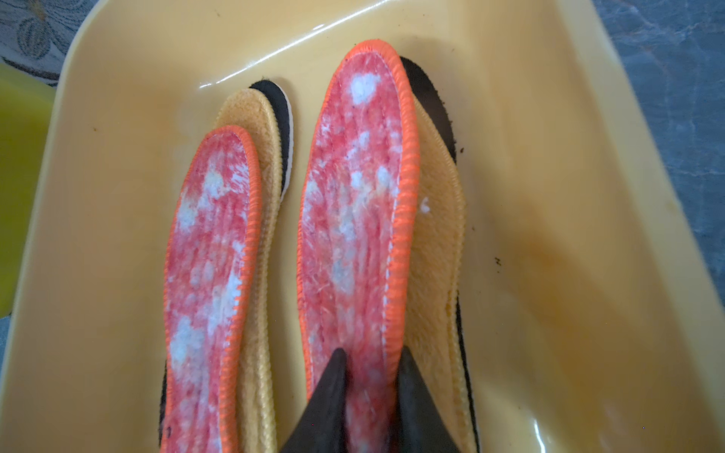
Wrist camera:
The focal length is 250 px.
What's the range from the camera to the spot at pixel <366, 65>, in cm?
~12 cm
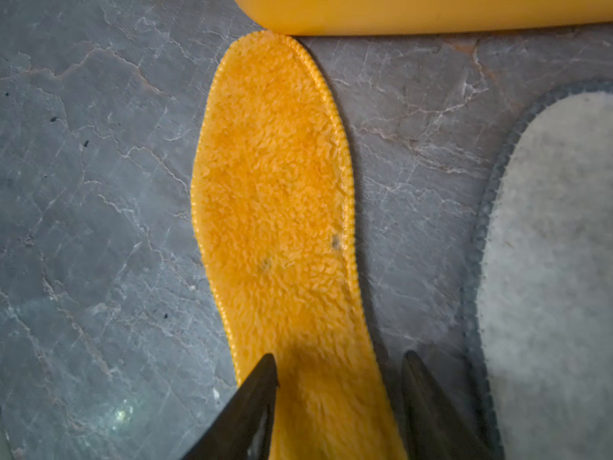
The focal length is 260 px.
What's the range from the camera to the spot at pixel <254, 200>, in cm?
~12 cm
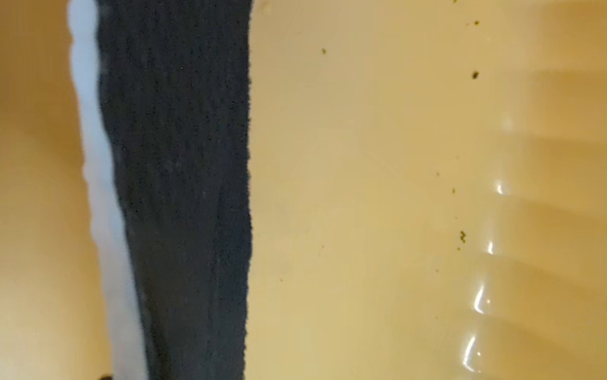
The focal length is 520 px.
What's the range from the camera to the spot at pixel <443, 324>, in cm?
~22 cm
